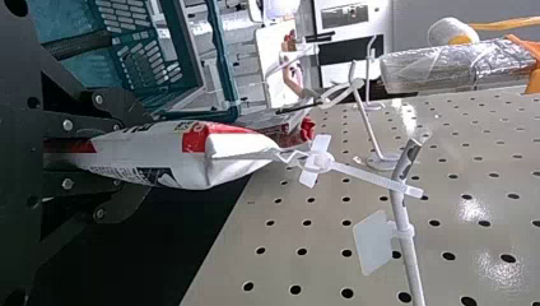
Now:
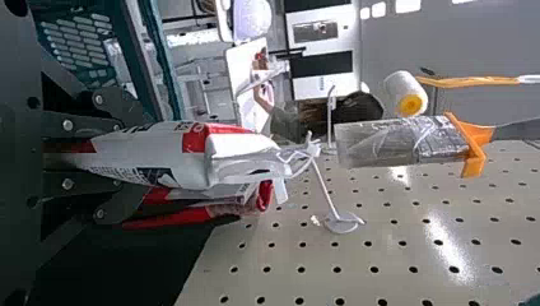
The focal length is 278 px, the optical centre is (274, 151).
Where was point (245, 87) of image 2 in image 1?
[274, 68]
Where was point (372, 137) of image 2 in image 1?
[422, 60]
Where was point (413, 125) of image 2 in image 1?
[469, 47]
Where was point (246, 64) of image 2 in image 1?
[276, 45]
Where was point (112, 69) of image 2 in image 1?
[154, 30]
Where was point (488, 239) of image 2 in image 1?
out of view
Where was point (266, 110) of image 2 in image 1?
[296, 92]
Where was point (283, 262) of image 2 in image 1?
[327, 193]
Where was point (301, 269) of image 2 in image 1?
[345, 200]
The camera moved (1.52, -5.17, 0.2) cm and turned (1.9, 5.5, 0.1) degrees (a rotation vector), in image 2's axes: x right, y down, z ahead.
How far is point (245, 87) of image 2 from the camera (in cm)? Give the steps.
In image 1: (274, 68)
Lens distortion: small
Corrected for the turn = (274, 68) rotated by (-1.9, -5.5, -0.1) degrees = (247, 78)
Disparity in y = 78 − 87 = -9 px, too small to triangulate
Depth by eye ≈ 157.2 cm
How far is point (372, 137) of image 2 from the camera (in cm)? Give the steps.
In image 1: (422, 60)
Lens distortion: small
Corrected for the turn = (422, 60) rotated by (-1.9, -5.5, -0.1) degrees = (388, 74)
Disparity in y = 74 − 137 = -63 px
Pixels from centre = 74 − 151 = -77 px
Depth = (focal length × move down − pixels from centre × move ahead) ÷ disparity = (278 × (-5.17) − (-77) × 0.2) ÷ (-63) = (-1437.26 − (-15.4)) ÷ (-63) = -1421.86 ÷ (-63) = 22.6 cm
